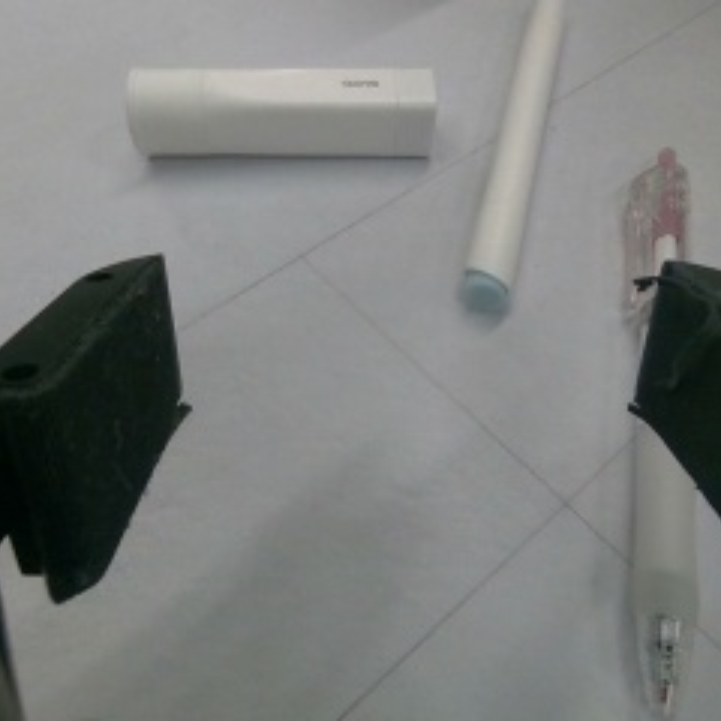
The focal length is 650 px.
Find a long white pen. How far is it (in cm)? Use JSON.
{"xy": [515, 142], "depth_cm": 19.3}
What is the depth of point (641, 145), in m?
0.203
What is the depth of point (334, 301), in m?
0.171
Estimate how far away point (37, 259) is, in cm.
18.0
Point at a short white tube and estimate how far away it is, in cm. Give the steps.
Pixel: (280, 112)
Edge pixels: (127, 114), (434, 114)
Size in pixels = 434 - 127 = 307 px
Actual size: about 8.9 cm
Depth = focal length * actual size / size in pixels = 650 * 8.9 / 307 = 18.8 cm
